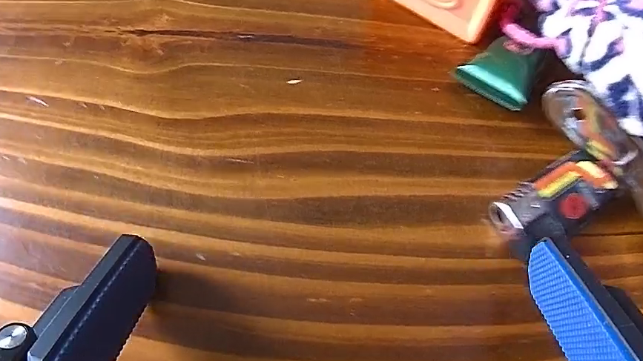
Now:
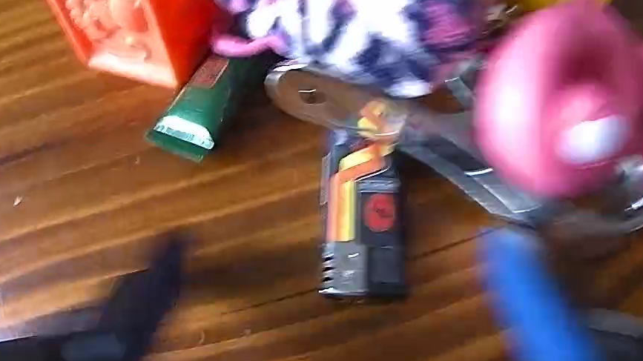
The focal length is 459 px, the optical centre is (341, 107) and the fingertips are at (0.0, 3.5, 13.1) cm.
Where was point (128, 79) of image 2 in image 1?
[419, 17]
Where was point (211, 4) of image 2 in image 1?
out of view
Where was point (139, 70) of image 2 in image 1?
[434, 14]
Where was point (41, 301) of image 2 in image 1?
[318, 184]
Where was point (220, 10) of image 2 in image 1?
[527, 1]
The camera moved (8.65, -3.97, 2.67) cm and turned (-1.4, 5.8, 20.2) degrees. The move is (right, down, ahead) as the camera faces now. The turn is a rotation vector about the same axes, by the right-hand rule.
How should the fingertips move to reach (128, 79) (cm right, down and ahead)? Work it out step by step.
In image 1: (419, 17)
Lens distortion: too large to triangulate
Depth ≈ 17.6 cm
Right of the camera ≈ -8.8 cm
Down from the camera ≈ -1.2 cm
Offset = (right, down, depth) − fingertips = (-8.8, -1.2, 17.6) − (0.0, 3.5, 13.1) = (-8.8, -4.7, 4.5) cm
Is that point where the fingertips would close? no
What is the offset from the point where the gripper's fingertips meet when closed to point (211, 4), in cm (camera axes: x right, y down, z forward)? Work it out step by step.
In image 1: out of view, so can't triangulate
Depth ≈ 16.8 cm
Right of the camera ≈ -5.0 cm
Down from the camera ≈ -4.0 cm
Offset = (right, down, depth) − fingertips = (-5.0, -4.0, 16.8) − (0.0, 3.5, 13.1) = (-5.0, -7.5, 3.7) cm
Is that point where the fingertips would close? no
